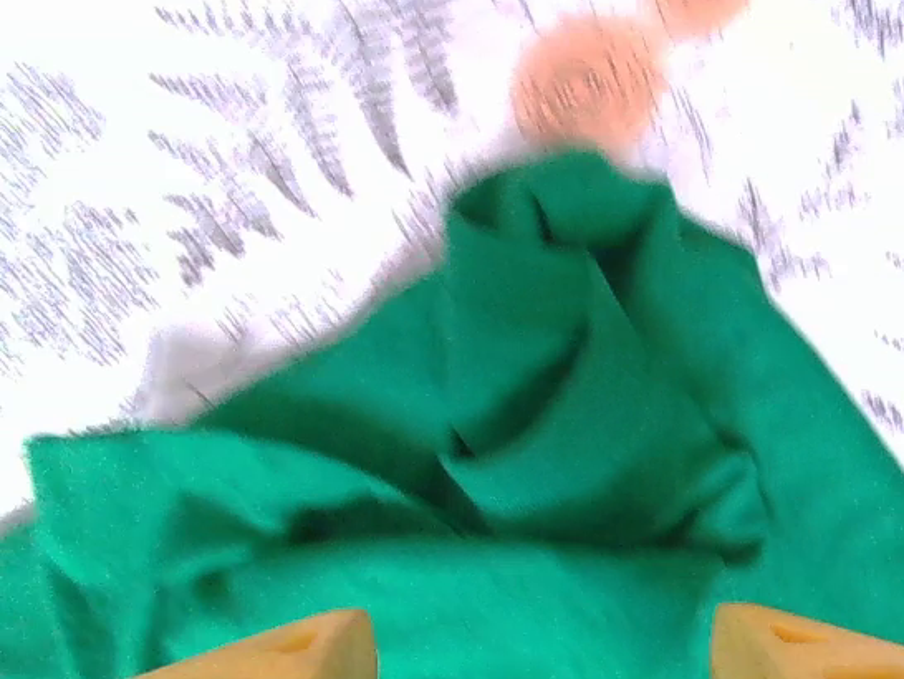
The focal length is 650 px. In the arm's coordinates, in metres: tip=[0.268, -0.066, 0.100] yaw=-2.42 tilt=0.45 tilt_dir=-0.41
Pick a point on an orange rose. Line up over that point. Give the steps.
Orange rose: at (590, 83)
Spot straight below the gripper: (581, 553)
Error right in the image ≈ -0.002 m
Error up in the image ≈ 0.118 m
Image right, in the arm's axes = (cos(yaw), sin(yaw)) = (cos(-2.42), sin(-2.42)) = (-0.751, -0.661)
Image up, in the arm's axes = (-sin(yaw), cos(yaw)) = (0.661, -0.751)
Move = error right * image right + error up * image up = -0.002 * (-0.751, -0.661) + 0.118 * (0.661, -0.751) = (0.080, -0.087) m
Goal = tip + move = (0.268, -0.066) + (0.080, -0.087) = (0.348, -0.153) m
Length of the move = sqrt(0.080^2 + (-0.087)^2) = 0.118 m
Lined up to begin with (within 0.02 m)? 0.118 >= 0.02, so no
